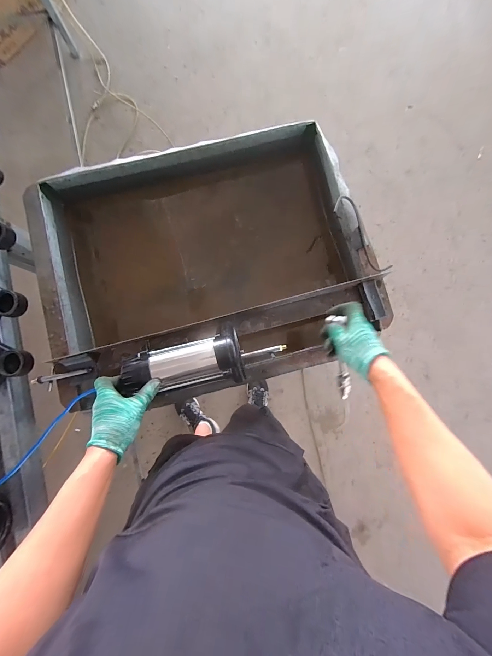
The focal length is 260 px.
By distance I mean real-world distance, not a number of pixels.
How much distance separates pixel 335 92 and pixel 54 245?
1.867 m

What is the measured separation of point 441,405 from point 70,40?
2.866 m

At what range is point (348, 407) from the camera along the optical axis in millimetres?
1360

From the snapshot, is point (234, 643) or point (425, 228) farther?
point (425, 228)

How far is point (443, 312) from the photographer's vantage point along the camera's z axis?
4.708 ft

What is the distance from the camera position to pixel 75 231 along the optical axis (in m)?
0.692

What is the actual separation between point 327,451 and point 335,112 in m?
1.963

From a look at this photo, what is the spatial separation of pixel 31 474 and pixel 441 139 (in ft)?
8.321

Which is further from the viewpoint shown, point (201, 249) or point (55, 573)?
point (201, 249)

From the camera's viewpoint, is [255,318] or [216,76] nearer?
[255,318]

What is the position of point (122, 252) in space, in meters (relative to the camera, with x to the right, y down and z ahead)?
(-0.343, -0.211, 0.729)

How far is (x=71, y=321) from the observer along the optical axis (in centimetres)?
62.4

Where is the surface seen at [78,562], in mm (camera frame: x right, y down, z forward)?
(-212, 297, 331)

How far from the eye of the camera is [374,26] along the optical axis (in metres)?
1.612

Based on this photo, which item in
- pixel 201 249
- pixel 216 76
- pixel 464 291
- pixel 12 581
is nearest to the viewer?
pixel 12 581

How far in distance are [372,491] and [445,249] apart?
136.0 cm

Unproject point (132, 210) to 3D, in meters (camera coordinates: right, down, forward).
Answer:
(-0.306, -0.318, 0.707)

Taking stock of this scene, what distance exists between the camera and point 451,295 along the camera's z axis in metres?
1.440

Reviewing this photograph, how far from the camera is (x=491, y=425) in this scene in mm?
1385

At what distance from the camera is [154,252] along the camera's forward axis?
745mm

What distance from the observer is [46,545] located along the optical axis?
317 mm

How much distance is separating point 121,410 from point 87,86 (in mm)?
2131

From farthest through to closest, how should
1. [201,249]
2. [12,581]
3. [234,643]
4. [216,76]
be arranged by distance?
[216,76], [201,249], [12,581], [234,643]
